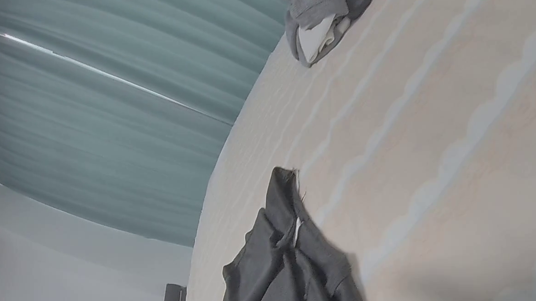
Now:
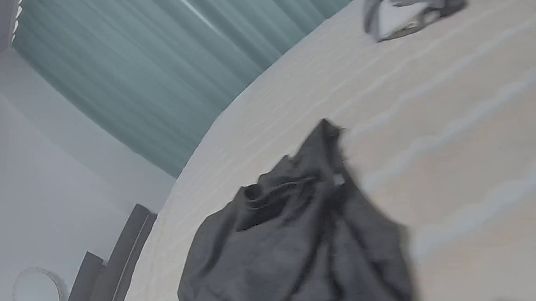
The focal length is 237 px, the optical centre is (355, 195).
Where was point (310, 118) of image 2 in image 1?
[272, 164]
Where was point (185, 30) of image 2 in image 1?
[151, 111]
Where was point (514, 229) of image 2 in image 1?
[435, 234]
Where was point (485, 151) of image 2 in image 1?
[400, 157]
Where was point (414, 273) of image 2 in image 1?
[364, 297]
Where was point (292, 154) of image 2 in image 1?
[264, 207]
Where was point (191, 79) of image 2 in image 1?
[174, 152]
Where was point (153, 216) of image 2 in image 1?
[184, 290]
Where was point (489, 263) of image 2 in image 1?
[418, 274]
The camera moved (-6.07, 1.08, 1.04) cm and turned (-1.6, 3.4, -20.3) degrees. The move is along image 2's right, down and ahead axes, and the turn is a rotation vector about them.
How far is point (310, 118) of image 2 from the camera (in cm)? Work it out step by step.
In image 1: (272, 164)
Lens distortion: small
With the camera's turn undone = (272, 164) rotated by (1.6, -3.4, 20.3) degrees = (273, 126)
Disparity in x = 273 - 310 = -37 px
Pixels from centre = 273 - 355 = -82 px
Depth = (focal length × move right - pixels from centre × move ahead) / disparity = (237 × (-6.07) - (-82) × 1.04) / (-37) = (-1438.59 - (-85.28)) / (-37) = -1353.31 / (-37) = 36.6 cm
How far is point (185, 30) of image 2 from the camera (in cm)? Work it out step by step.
In image 1: (151, 111)
Lens distortion: too large to triangulate
Estimated depth ≈ 120.9 cm
